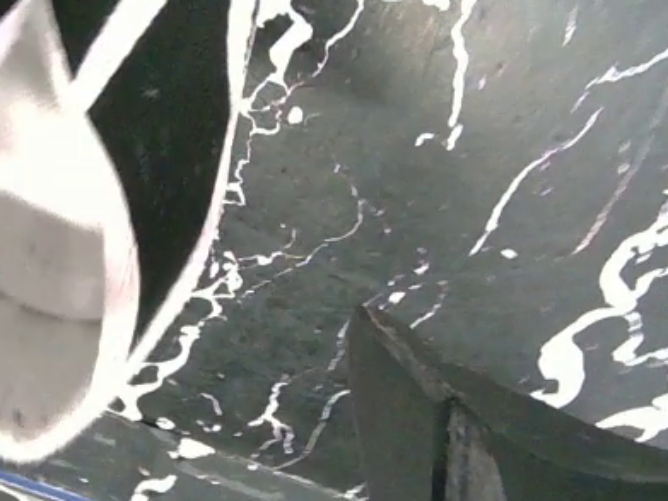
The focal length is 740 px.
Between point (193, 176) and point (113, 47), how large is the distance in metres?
0.033

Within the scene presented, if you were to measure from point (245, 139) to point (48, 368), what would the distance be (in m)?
0.087

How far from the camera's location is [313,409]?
279 millimetres

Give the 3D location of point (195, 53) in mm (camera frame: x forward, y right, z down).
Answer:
(127, -24, -34)

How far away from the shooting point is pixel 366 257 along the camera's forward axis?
234mm

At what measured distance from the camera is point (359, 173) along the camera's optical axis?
0.702 feet

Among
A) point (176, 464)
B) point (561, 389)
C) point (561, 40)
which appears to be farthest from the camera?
point (176, 464)

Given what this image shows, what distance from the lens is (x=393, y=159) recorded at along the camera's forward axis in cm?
21.2

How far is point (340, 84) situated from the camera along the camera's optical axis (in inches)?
7.72

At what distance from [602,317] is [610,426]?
0.188ft

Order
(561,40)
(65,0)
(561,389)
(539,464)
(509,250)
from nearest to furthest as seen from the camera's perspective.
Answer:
1. (539,464)
2. (65,0)
3. (561,40)
4. (509,250)
5. (561,389)

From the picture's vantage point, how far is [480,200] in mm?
222

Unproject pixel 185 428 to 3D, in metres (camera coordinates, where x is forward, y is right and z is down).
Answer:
(0.285, -0.058, 0.069)

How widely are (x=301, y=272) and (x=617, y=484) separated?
181 millimetres

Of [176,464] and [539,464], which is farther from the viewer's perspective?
[176,464]

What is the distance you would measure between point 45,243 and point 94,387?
31 mm

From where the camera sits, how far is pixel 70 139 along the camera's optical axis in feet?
0.414

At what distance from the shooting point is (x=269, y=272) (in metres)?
0.236

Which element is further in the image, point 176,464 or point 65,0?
point 176,464

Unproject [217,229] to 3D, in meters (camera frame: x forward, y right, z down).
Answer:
(0.225, -0.036, -0.006)

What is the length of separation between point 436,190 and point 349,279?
41 mm

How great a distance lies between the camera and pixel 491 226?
0.749 ft

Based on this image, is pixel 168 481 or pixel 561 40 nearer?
pixel 561 40
